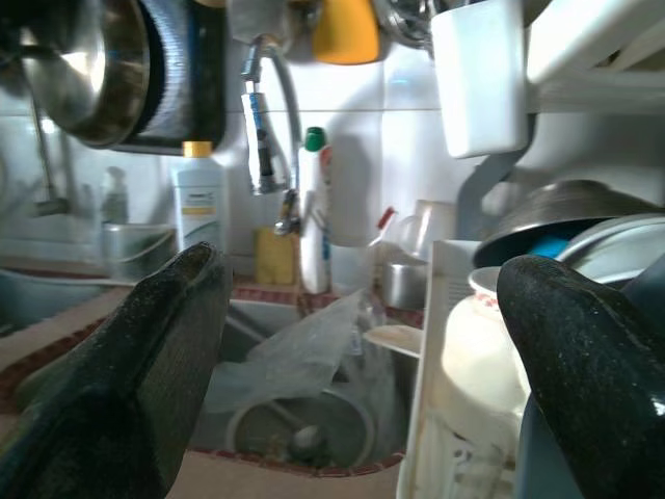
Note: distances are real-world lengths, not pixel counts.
The vector from the spot at (x=72, y=157) to the spot at (x=575, y=363) has a length of eight hundred seventy millimetres.
The camera is separated from the spot at (x=72, y=157) by seven hundred forty-nine millimetres.
The picture puts the spot at (x=191, y=344) at a depth of seventy-three millimetres.
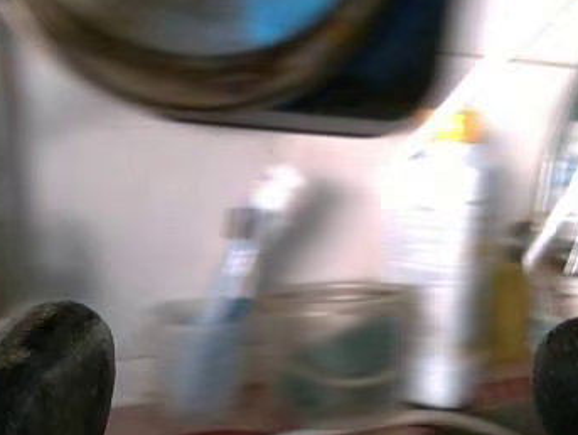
The vector from the spot at (x=501, y=287) to the spot at (x=201, y=68) has a length of three hundred forty-one millimetres.
The camera is separated from the spot at (x=22, y=198) by four hundred thirty-eight millimetres.
The picture puts the spot at (x=105, y=22) at a depth of three hundred ninety-seven millimetres.
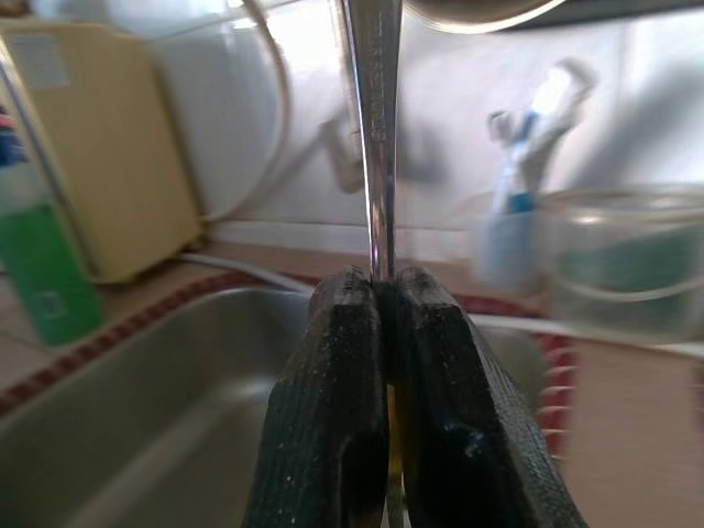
The vector from the spot at (x=387, y=309) to the spot at (x=512, y=65) has a length of three hundred forty-one millimetres.
The camera is separated from the spot at (x=512, y=65) by three hundred fifty-six millimetres.
The picture puts the spot at (x=387, y=309) at a depth of eighty-six millimetres.
